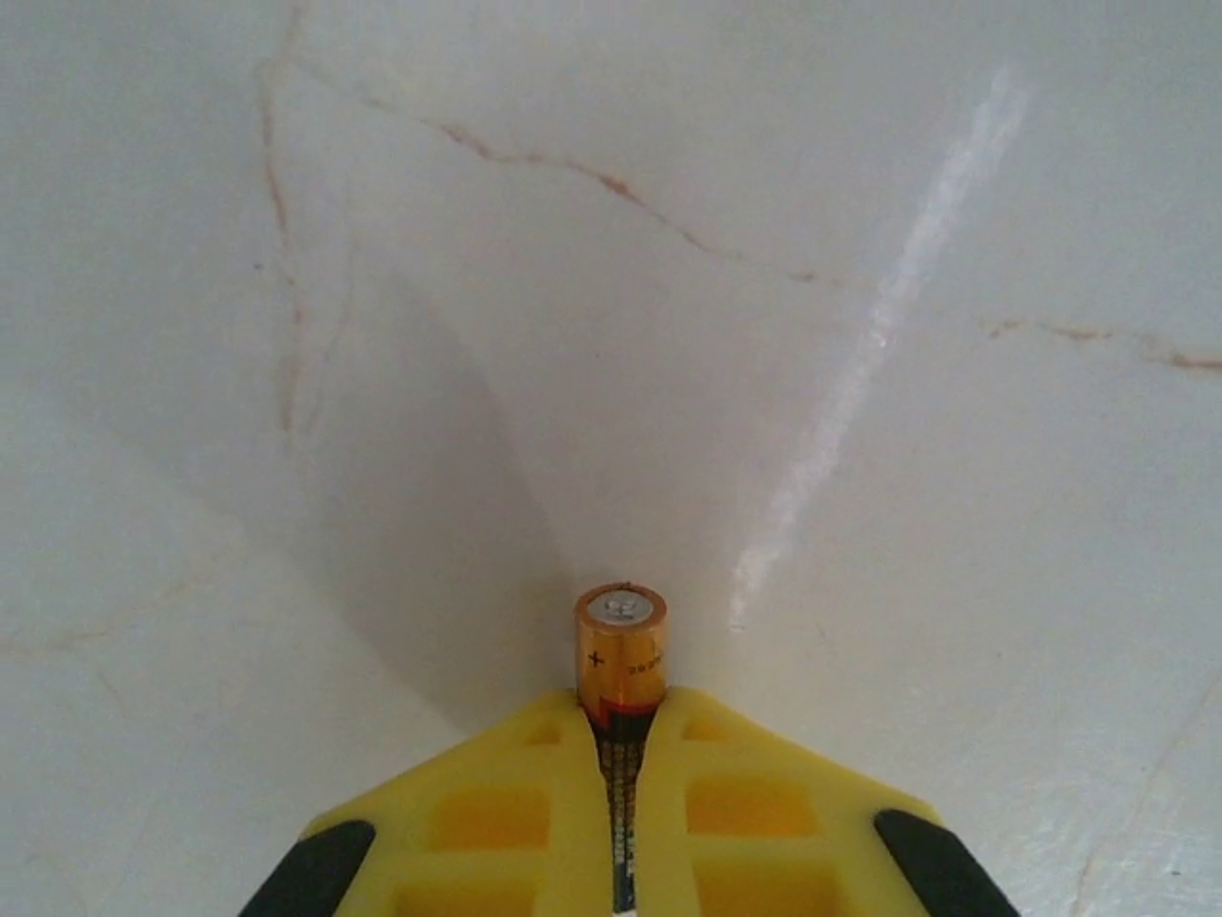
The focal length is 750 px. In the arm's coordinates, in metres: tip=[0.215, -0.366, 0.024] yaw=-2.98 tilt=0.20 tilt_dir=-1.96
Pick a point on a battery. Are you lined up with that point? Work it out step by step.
Battery: at (621, 616)
Spot straight below the gripper: (620, 713)
Error right in the image ≈ 0.000 m
Error up in the image ≈ 0.019 m
Image right, in the arm's axes = (cos(yaw), sin(yaw)) = (cos(-2.98), sin(-2.98)) = (-0.987, -0.161)
Image up, in the arm's axes = (-sin(yaw), cos(yaw)) = (0.161, -0.987)
Move = error right × image right + error up × image up = 0.000 × (-0.987, -0.161) + 0.019 × (0.161, -0.987) = (0.003, -0.019) m
New position = tip + move = (0.215, -0.366) + (0.003, -0.019) = (0.218, -0.385) m
Length of the move = √(0.003² + (-0.019)²) = 0.019 m
Lined up (within 0.02 m)? 0.019 < 0.02, so yes
